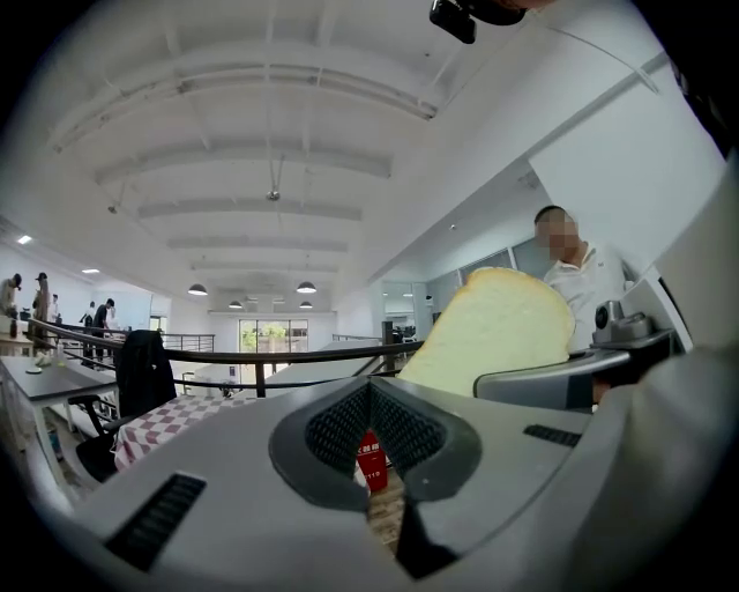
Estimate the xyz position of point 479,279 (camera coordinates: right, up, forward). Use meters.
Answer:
(0.097, 0.012, 0.134)

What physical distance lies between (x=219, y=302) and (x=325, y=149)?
6540 millimetres

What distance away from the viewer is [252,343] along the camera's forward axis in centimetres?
555.7

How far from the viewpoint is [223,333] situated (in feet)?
18.000

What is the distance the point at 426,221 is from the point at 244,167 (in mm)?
2897

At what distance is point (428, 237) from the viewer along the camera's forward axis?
1.925 metres

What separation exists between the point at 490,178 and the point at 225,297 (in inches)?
309.51

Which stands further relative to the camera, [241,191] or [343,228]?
[343,228]

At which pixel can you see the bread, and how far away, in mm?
[498,328], 120 mm

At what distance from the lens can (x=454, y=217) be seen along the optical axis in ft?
5.069

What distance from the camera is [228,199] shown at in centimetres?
268.0

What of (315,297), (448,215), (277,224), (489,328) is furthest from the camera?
(315,297)

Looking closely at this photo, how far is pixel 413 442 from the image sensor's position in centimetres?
6.2

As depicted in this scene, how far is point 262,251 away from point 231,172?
2.533m

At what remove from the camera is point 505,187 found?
3.599ft

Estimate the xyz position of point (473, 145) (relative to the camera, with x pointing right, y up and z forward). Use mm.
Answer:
(909, 1263, 1072)

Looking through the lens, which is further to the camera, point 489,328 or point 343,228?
point 343,228

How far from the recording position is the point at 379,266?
9.617 feet
